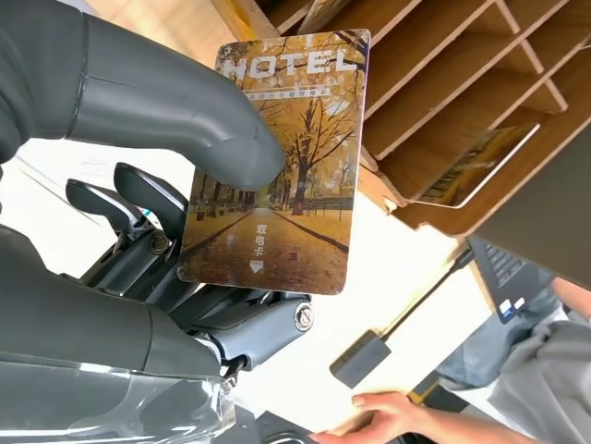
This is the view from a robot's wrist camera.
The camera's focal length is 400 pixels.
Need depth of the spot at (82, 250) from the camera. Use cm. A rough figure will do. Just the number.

26

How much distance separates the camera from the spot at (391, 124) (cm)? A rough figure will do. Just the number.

21

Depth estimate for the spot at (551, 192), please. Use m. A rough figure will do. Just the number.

0.38

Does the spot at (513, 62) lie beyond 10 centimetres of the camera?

yes

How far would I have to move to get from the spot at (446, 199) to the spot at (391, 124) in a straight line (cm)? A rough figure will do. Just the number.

5

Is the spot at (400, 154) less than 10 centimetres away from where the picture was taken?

no

